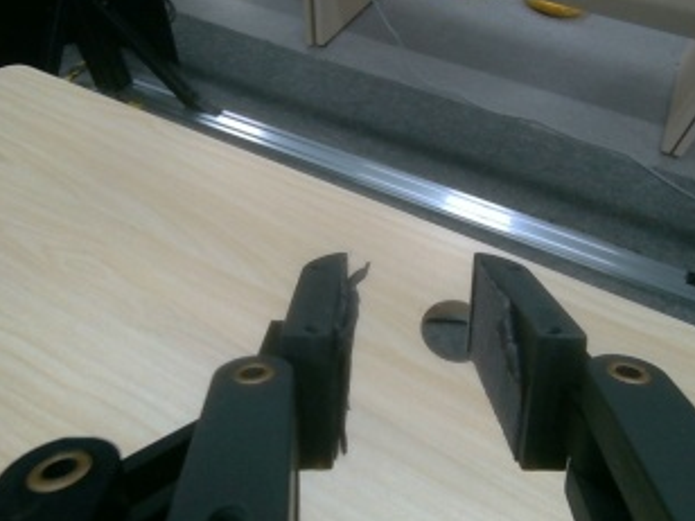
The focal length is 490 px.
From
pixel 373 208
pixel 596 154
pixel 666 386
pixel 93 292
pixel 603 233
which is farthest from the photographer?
pixel 596 154

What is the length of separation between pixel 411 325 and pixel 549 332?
0.28m

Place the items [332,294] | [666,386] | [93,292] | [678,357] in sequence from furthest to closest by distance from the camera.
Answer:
[93,292] > [678,357] > [332,294] > [666,386]

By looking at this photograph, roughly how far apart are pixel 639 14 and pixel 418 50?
2.288ft

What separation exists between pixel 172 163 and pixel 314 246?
162 mm

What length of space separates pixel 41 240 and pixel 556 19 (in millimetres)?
1991

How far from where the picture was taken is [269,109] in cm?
148.4

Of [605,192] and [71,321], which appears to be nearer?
[71,321]

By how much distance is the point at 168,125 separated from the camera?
0.48 meters

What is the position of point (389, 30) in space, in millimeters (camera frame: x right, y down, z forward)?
(151, -828, 1753)

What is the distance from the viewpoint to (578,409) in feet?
0.23

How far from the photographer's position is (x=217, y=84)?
5.110ft

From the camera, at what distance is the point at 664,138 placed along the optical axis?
4.619 ft

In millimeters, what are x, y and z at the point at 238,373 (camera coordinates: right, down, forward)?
(-15, 16, 69)

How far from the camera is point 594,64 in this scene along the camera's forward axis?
5.435 ft

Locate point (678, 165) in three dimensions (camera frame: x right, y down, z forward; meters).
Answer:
(0.938, -0.269, 1.349)

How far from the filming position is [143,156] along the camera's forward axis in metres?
0.45

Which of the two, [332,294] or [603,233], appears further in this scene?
[603,233]

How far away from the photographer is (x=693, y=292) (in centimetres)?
109.1

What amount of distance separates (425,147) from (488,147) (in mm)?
183

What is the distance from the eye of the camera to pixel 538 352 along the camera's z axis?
7.1 centimetres

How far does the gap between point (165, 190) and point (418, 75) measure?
1.35m

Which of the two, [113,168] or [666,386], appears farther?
[113,168]
